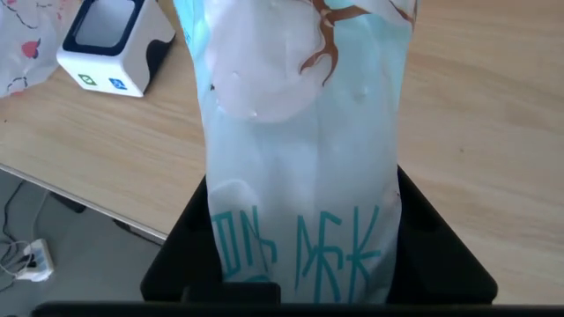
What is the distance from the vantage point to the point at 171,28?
1.236 feet

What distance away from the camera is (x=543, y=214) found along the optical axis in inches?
8.80

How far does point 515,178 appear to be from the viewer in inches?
9.30

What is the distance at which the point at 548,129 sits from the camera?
0.811 feet

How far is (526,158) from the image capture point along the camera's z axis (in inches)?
9.47

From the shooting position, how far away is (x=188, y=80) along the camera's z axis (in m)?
0.336

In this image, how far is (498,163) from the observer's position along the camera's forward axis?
0.243 meters
